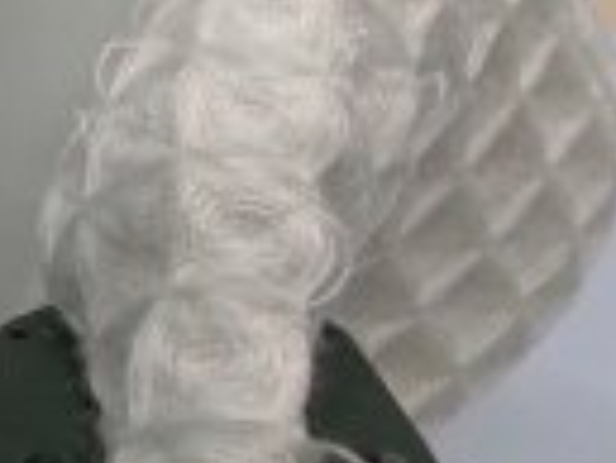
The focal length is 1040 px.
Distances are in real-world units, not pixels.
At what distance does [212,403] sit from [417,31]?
0.151 feet

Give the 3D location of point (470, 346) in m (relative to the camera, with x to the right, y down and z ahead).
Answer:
(0.024, 0.018, 0.170)

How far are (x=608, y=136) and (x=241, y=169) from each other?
0.282 ft

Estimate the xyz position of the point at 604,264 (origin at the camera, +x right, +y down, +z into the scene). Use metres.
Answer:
(0.077, 0.010, 0.304)

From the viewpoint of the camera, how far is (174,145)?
0.09 m

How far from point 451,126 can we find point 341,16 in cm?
3.7

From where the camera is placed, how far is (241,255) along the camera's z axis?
8.2 centimetres

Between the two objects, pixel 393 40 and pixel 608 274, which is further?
pixel 608 274

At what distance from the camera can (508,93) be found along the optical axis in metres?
0.14

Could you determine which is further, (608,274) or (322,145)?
(608,274)

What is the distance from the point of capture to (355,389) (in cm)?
9.1

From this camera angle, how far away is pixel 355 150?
0.10m

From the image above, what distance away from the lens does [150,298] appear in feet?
0.28

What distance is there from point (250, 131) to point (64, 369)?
27 millimetres

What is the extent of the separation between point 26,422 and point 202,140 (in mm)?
28

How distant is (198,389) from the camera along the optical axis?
7.6 centimetres

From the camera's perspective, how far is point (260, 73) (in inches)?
3.68

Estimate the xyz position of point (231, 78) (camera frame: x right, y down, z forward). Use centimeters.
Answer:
(-0.7, -1.3, 9.3)

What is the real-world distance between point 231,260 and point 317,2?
0.096ft

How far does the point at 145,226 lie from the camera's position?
0.09 meters
